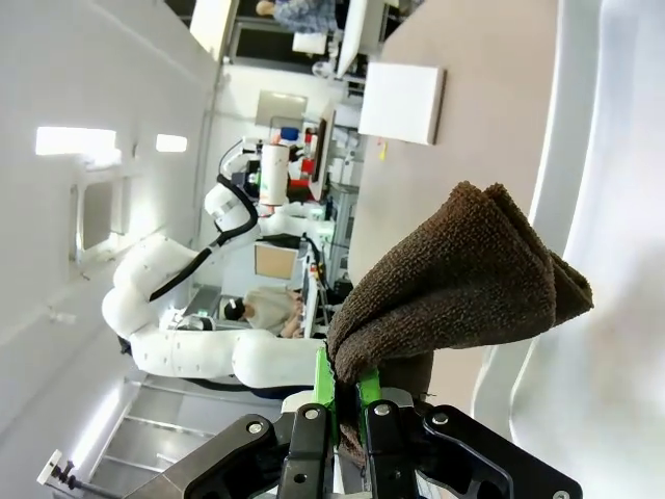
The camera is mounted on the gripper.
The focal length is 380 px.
The real-world distance between pixel x=96, y=35 and pixel x=135, y=51 is approximately 71 cm.
The distance between the camera and pixel x=155, y=428 comes out to 317 cm.
Of pixel x=181, y=371 and pixel x=96, y=35, the one with the larger depth is pixel x=96, y=35.
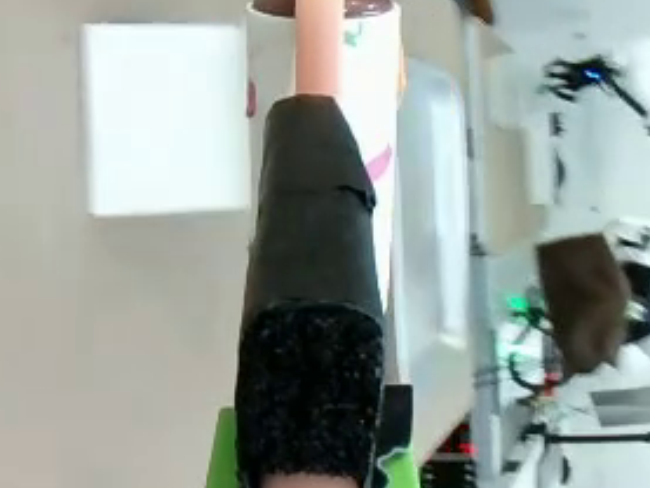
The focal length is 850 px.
The real-world distance between pixel x=226, y=167 and pixel x=228, y=275 is approximately 13 cm.
The distance between the camera and pixel x=125, y=191 comes out to 44 cm.
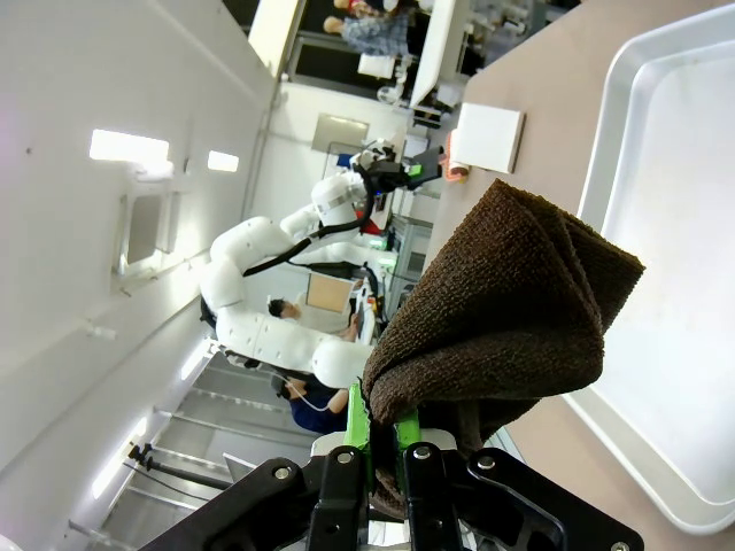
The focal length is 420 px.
The real-world distance between pixel x=204, y=138 and pixel x=449, y=265 is approximately 423 cm.
The distance between the camera and pixel x=190, y=284 comes out to 421 cm.
